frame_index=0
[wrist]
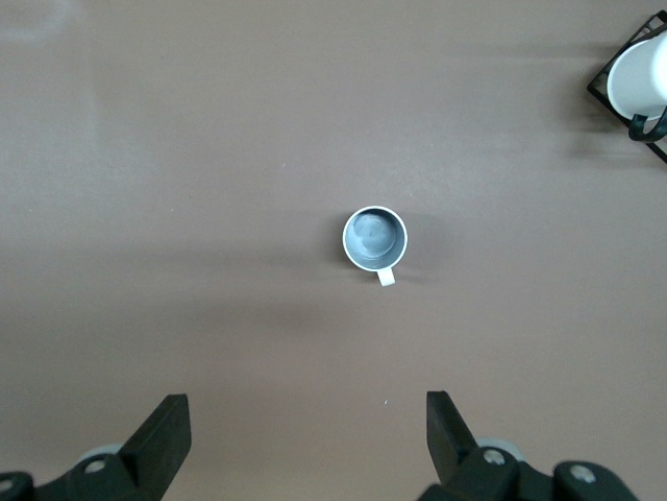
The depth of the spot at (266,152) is 59.7cm.
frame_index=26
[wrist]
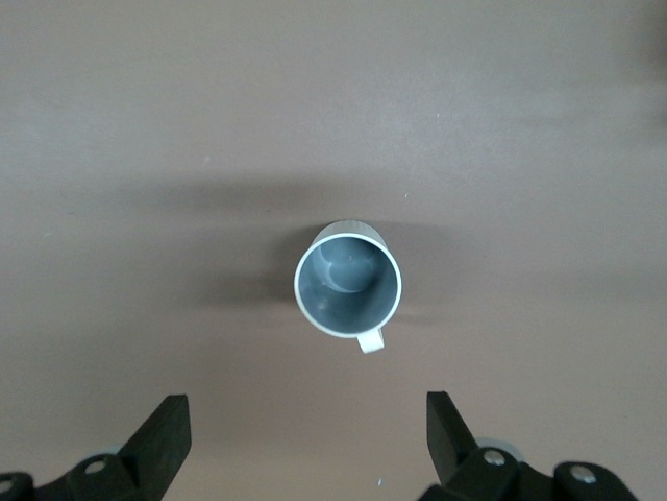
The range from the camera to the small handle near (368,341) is 34.6cm.
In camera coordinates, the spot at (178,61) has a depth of 36.4cm.
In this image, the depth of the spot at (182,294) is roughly 41.4cm.
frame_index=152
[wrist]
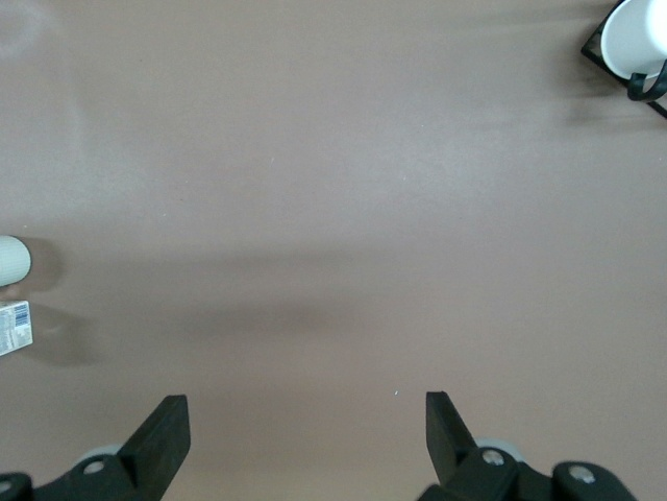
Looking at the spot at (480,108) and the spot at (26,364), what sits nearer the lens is the spot at (480,108).
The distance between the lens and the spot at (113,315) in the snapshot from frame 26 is 42.2cm.
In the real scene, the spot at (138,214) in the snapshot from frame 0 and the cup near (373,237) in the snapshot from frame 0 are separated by 36.2cm, point to point.
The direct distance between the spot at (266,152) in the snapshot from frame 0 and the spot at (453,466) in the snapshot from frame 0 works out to 54.3cm.
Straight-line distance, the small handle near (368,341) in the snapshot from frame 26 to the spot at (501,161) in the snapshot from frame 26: 20.4cm.
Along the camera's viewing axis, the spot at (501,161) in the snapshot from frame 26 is 36.9cm out.
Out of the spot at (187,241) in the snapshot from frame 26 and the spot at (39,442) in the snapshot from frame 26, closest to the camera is the spot at (187,241) in the snapshot from frame 26.
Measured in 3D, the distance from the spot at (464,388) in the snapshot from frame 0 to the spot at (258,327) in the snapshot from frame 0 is 33.1cm.
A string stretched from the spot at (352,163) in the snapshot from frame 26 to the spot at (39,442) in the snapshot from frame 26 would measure 47.6cm.
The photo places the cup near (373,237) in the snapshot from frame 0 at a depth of 59.9cm.
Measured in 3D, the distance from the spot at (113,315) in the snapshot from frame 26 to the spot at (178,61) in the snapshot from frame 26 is 26.4cm.
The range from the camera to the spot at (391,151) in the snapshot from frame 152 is 57.0cm.
